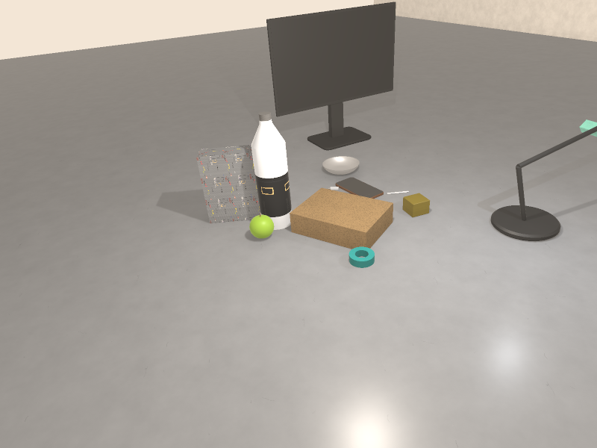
distance camera to the bowl at (x=341, y=165)	154.3 centimeters.
the block at (x=416, y=204) ↔ the phone at (x=359, y=188) distance	22.7 centimeters.
range to point (x=250, y=425)	70.0 centimeters.
depth of point (x=20, y=260)	117.3 centimeters.
the box at (x=228, y=183) observed depth	120.9 centimeters.
d_depth(the phone at (x=359, y=188), point (x=501, y=207))	18.6 centimeters.
